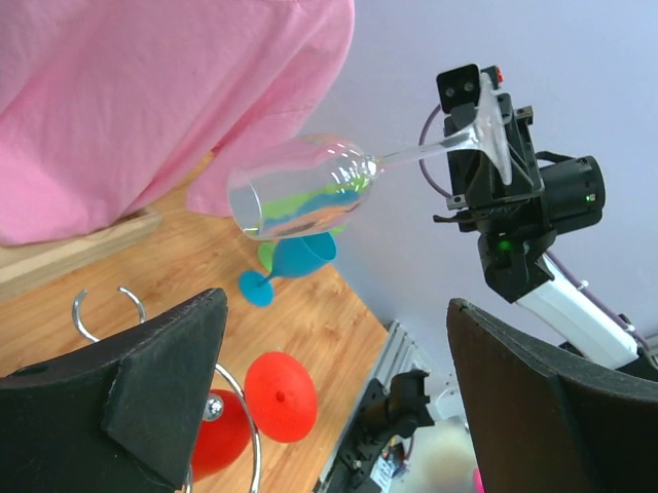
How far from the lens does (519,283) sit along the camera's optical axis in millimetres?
446

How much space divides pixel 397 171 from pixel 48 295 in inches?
25.47

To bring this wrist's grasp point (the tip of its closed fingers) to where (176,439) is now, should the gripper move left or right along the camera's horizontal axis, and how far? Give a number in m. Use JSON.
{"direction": "left", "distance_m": 0.042}

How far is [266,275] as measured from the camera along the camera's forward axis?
760 millimetres

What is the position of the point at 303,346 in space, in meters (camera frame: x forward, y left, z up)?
(0.725, 0.057, -0.174)

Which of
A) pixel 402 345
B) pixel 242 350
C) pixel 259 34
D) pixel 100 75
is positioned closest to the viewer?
pixel 259 34

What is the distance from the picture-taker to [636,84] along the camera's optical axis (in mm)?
654

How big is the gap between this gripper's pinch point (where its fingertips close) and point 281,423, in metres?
0.211

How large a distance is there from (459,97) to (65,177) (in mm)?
492

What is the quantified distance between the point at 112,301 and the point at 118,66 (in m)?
0.290

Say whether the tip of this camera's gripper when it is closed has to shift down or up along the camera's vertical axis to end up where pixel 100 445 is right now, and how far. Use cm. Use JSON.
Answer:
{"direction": "down", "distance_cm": 1.7}

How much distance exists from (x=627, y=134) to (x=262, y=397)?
741 millimetres

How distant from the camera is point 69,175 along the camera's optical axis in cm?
51.7

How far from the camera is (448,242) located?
0.872 metres

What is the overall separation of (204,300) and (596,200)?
398mm

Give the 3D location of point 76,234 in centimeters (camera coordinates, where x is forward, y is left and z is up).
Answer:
(51.6, 33.6, 2.0)

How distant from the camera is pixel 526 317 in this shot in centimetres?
86.8

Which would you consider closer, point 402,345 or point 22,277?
point 22,277

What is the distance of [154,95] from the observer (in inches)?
17.75

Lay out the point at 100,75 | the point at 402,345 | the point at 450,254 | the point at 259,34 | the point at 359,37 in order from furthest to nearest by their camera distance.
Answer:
the point at 402,345, the point at 450,254, the point at 359,37, the point at 100,75, the point at 259,34

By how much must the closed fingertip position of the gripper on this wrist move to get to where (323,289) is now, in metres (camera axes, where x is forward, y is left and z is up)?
(0.711, 0.025, -0.065)

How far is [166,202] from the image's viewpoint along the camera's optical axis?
68.3 centimetres

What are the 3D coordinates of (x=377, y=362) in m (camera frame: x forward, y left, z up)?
(0.856, -0.090, -0.239)

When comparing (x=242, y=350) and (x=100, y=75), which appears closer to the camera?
(x=100, y=75)

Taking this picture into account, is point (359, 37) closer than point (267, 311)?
No

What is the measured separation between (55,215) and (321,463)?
0.513m

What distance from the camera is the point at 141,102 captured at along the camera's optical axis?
18.04 inches
